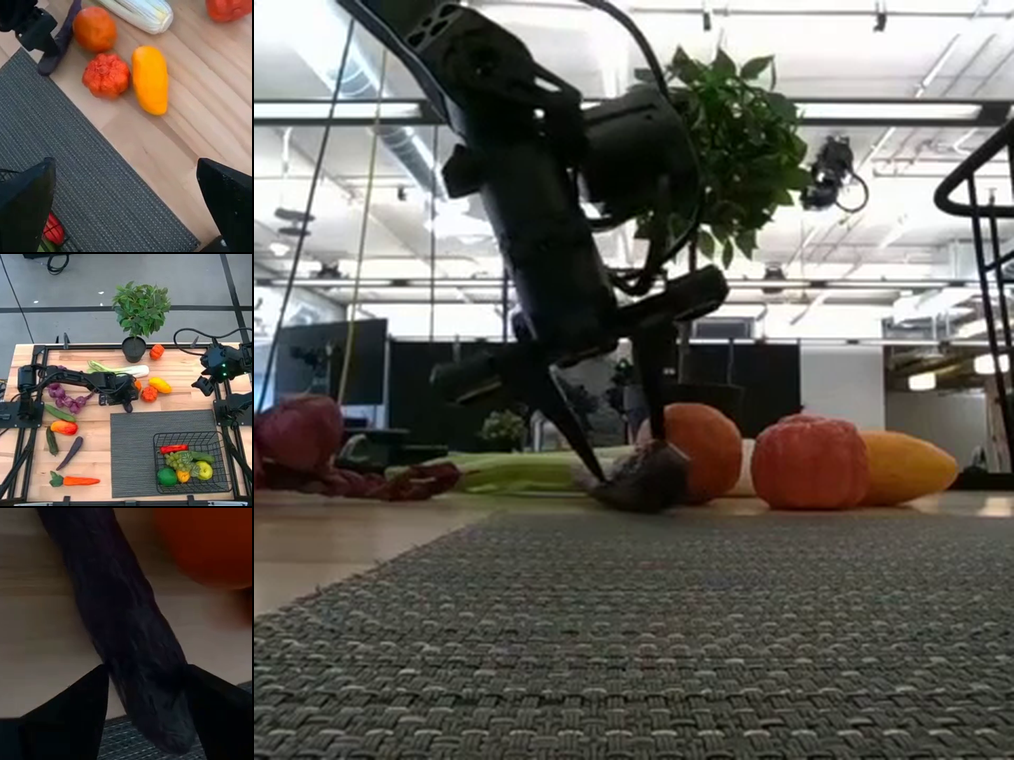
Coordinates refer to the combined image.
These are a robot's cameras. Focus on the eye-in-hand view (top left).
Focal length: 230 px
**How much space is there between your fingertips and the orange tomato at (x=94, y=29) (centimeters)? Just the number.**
31.4

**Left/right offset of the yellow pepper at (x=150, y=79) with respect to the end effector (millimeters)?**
right: 53

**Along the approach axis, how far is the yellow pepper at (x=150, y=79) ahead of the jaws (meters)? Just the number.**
0.260

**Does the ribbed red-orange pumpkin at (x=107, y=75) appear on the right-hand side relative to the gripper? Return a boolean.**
false

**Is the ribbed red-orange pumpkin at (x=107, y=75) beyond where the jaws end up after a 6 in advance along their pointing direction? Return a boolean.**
true

